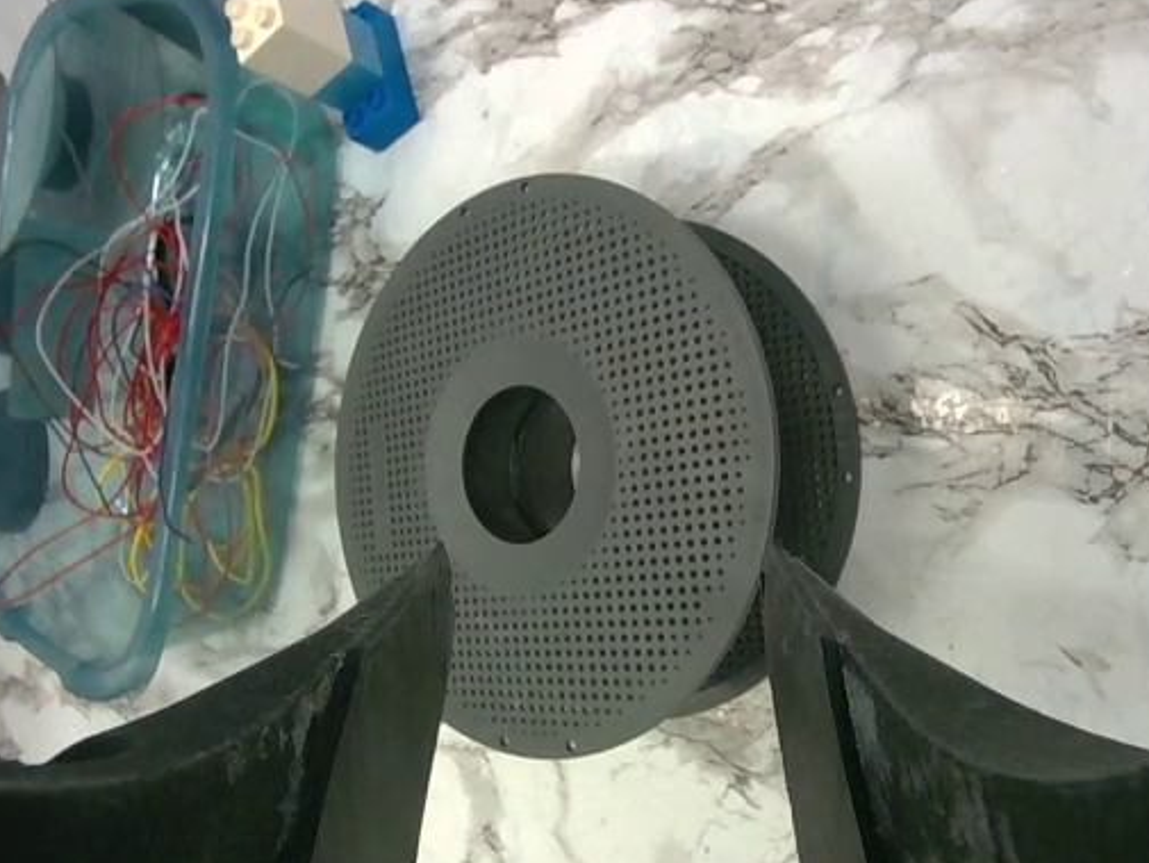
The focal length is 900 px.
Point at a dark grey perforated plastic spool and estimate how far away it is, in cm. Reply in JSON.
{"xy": [563, 292], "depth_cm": 30.3}
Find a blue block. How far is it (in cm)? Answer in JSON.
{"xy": [387, 112], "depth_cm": 43.1}
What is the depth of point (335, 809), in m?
0.092
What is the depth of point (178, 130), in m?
0.569
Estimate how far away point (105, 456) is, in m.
0.571
